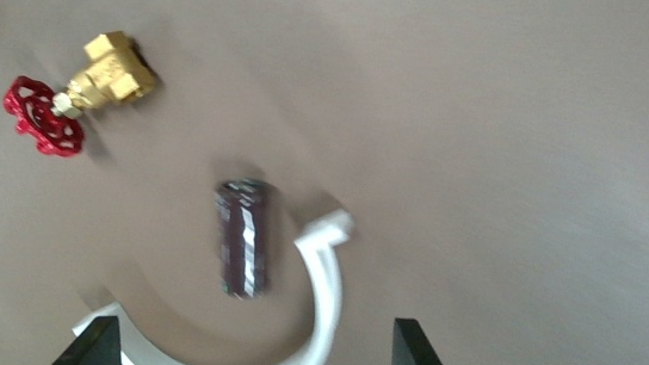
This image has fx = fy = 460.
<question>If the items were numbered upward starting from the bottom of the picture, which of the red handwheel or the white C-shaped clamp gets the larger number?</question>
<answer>the red handwheel</answer>
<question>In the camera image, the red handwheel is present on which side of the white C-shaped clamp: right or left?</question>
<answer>left</answer>
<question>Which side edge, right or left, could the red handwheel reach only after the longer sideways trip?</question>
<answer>right</answer>
